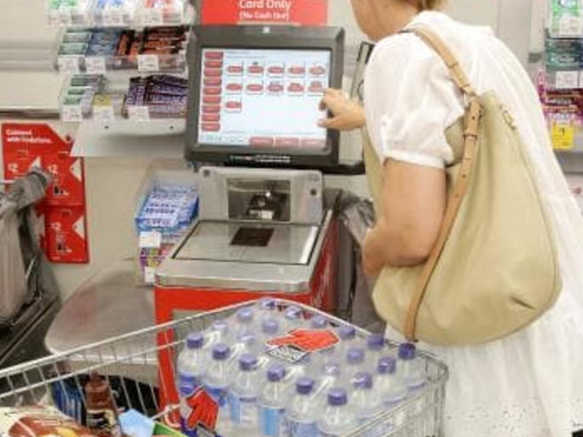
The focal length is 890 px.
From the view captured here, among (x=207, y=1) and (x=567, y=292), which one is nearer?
(x=567, y=292)

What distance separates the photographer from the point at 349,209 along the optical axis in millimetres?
2919

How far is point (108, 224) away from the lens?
3555 mm

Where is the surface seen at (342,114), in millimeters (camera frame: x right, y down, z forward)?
(108, -219, 1860)

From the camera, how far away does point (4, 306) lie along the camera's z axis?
3268 mm

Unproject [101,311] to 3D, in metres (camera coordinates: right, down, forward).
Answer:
(-0.61, 0.30, 2.86)

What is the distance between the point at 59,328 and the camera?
9.07 feet

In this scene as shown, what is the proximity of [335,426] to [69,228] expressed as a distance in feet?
7.48

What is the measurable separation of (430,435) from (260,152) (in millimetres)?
1165

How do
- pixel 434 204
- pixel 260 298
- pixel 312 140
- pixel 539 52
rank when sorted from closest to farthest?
pixel 434 204 → pixel 260 298 → pixel 312 140 → pixel 539 52

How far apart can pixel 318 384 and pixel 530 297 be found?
42cm

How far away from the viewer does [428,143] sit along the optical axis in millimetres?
1563

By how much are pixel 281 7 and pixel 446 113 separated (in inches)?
51.6

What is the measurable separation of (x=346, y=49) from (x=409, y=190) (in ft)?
6.72

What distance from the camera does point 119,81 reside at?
9.87ft

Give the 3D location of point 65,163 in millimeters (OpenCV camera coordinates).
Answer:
(-896, -218, 3545)

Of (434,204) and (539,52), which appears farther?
(539,52)

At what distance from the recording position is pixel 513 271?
1580 mm

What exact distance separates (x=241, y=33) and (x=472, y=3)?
1.28m

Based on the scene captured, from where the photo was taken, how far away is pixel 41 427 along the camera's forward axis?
141 cm

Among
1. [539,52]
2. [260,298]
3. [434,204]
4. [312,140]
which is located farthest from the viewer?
[539,52]

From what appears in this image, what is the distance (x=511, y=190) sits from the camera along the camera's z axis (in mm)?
1598
